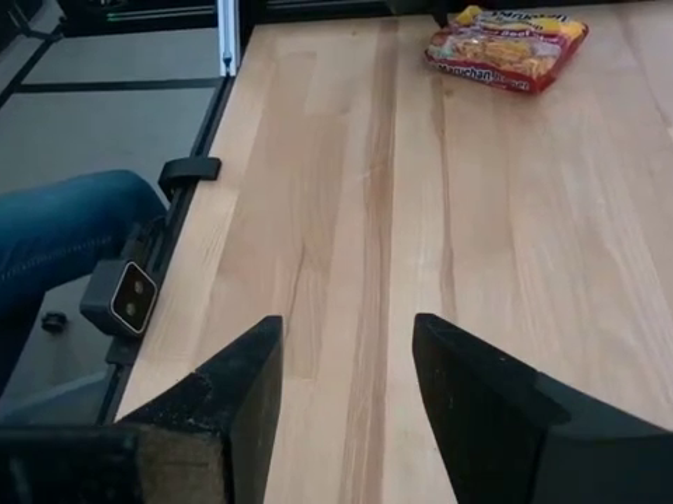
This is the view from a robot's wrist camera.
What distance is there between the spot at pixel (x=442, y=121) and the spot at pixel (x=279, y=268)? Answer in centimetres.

21.7 centimetres

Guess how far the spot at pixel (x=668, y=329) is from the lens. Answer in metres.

0.310 metres

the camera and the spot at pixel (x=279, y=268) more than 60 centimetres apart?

no

